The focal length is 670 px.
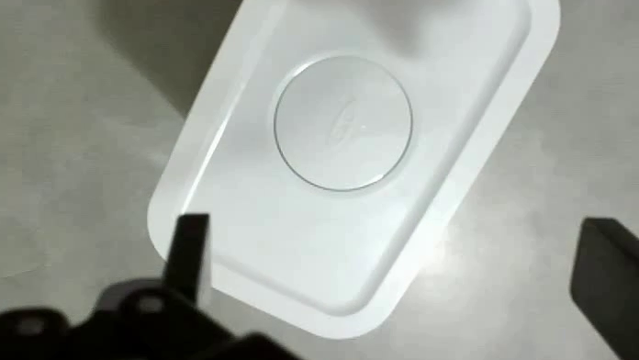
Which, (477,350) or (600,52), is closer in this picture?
(600,52)

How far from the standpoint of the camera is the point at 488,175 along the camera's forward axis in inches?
17.14

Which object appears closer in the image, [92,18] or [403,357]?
[92,18]

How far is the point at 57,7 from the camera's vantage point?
39.2cm

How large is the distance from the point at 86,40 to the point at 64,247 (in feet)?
0.45

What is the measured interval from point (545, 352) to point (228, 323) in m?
0.22

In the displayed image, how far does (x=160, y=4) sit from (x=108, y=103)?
7.0 cm

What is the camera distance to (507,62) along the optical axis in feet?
0.83

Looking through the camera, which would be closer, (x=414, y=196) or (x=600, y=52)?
(x=414, y=196)

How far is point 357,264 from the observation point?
27.8cm

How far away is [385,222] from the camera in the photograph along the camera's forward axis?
0.27 m

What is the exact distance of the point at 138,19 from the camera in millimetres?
397

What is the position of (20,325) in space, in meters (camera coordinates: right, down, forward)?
(-0.046, 0.023, 0.103)

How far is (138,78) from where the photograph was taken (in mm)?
407

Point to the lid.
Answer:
(346, 242)

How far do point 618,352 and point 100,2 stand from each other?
1.127 feet

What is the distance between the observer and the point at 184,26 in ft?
1.31

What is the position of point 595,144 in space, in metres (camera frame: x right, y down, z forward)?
(0.171, -0.022, 0.432)
